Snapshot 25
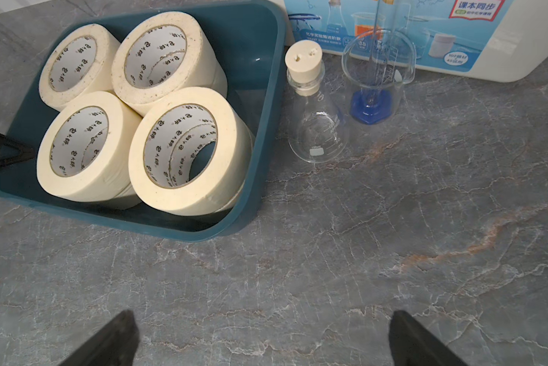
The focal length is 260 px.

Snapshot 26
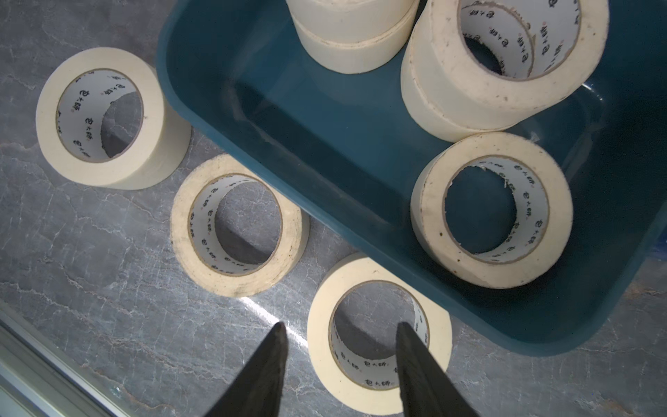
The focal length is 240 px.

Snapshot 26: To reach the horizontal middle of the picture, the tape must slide right.
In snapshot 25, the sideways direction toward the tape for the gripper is left.
